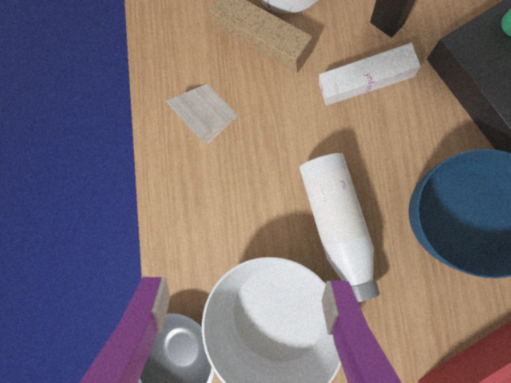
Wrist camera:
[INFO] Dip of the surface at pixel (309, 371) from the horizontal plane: 69 degrees
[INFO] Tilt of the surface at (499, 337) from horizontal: 90 degrees
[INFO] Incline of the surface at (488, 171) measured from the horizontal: 74 degrees
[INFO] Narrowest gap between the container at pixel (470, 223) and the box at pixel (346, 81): 0.09 m
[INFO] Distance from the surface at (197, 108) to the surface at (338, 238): 0.20 m
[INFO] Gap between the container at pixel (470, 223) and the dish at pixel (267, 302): 0.09 m
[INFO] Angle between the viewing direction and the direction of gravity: 12 degrees
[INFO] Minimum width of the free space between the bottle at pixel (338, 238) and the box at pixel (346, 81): 0.06 m
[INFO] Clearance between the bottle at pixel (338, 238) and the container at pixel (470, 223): 0.04 m
